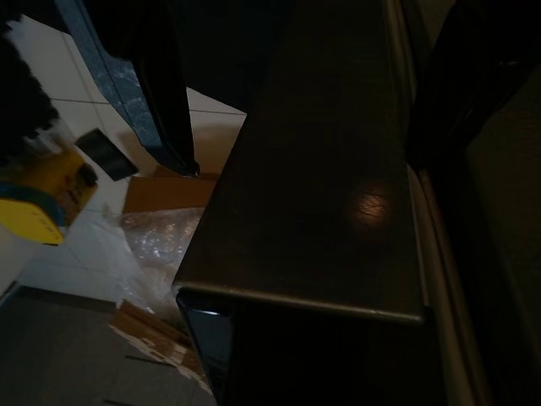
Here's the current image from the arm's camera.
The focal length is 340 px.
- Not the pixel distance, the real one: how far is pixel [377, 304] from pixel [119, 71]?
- Close to 0.073 m.
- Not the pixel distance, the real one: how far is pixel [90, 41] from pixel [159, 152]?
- Close to 0.031 m.
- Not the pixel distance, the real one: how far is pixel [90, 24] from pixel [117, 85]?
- Close to 0.012 m.
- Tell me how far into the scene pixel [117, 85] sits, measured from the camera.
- Roughly 0.070 m.
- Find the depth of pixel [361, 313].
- About 0.074 m from the camera.
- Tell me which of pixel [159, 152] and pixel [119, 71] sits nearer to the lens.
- Going with pixel [119, 71].
